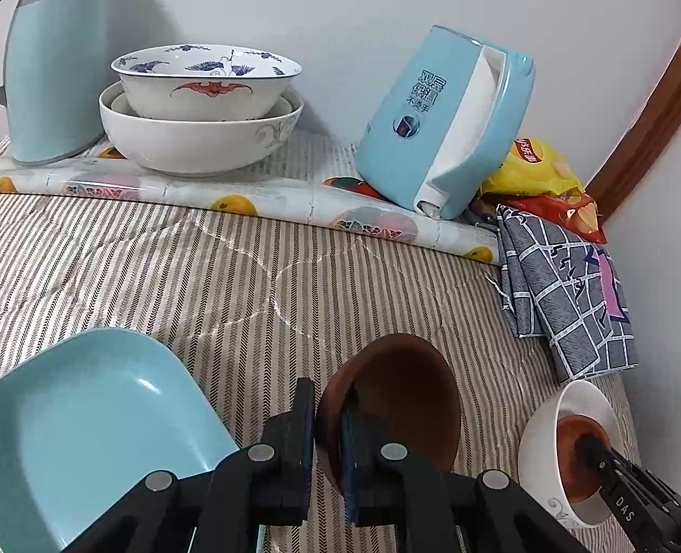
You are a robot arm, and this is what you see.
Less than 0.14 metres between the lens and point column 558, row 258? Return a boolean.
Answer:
false
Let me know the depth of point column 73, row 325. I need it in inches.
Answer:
~6.4 inches
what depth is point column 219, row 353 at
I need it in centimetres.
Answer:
~19.3 centimetres
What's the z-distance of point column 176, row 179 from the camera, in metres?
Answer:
~0.246 metres
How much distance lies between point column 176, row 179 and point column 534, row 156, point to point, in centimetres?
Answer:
~44.3 centimetres
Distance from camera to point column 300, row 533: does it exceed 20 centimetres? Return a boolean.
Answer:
false
